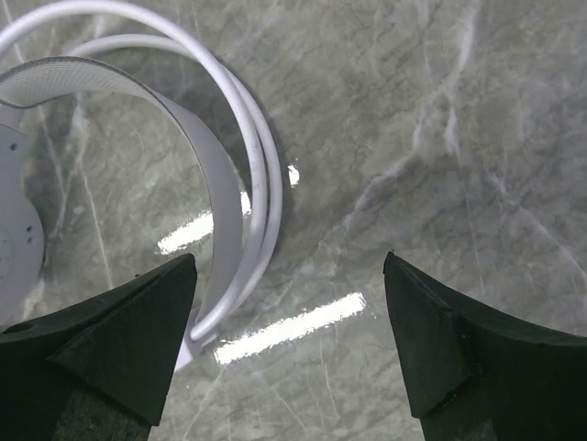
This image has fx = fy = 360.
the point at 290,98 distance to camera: 0.188 metres
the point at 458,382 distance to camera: 0.078 metres
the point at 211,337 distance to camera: 0.175 metres
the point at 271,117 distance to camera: 0.192 metres
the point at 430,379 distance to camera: 0.096 metres
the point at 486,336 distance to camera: 0.069 metres
